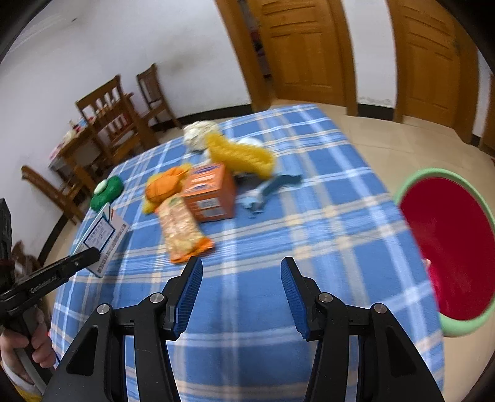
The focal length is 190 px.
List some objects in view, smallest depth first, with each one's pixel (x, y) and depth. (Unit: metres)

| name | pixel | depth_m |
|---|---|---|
| orange box | [208, 191] | 0.175 |
| yellow corn toy | [260, 161] | 0.179 |
| orange snack package | [184, 239] | 0.185 |
| orange plush toy | [160, 186] | 0.237 |
| white crumpled ball | [195, 133] | 0.303 |
| green plush toy | [107, 191] | 0.321 |
| wooden chair | [113, 123] | 1.059 |
| wooden chair | [150, 88] | 1.699 |

